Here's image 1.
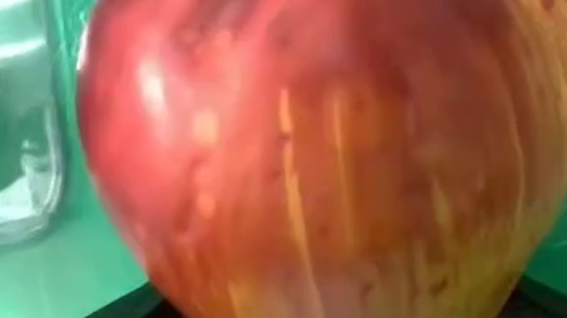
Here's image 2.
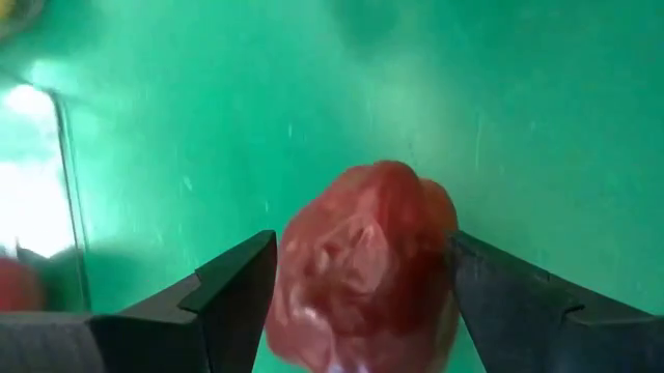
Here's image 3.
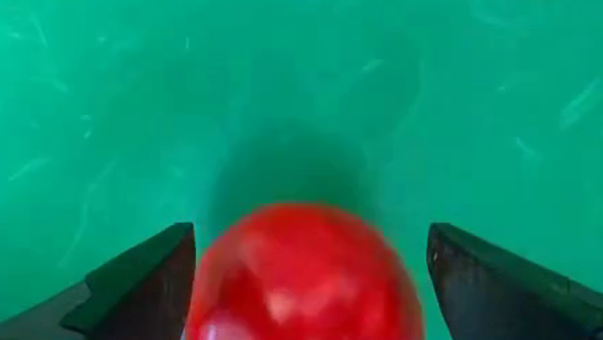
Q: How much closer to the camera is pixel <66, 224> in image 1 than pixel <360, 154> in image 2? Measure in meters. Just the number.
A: 0.025
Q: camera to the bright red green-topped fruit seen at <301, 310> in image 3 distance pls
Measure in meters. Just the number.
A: 0.113
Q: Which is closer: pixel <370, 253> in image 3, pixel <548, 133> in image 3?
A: pixel <370, 253> in image 3
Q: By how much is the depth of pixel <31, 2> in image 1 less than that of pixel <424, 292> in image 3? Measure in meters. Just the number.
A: 0.029
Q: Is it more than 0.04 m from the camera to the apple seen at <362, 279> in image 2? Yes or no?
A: yes
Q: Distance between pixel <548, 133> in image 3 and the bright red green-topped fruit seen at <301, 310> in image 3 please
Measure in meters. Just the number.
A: 0.103
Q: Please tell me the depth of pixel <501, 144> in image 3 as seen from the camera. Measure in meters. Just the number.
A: 0.153
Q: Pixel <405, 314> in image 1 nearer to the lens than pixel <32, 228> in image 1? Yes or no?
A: yes
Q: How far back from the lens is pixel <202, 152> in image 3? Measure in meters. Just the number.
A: 0.145
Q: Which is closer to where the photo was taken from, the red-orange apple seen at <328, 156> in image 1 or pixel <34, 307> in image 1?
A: red-orange apple seen at <328, 156> in image 1
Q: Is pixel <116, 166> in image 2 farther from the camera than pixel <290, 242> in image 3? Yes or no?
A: yes
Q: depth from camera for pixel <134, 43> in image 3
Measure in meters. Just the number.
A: 0.128
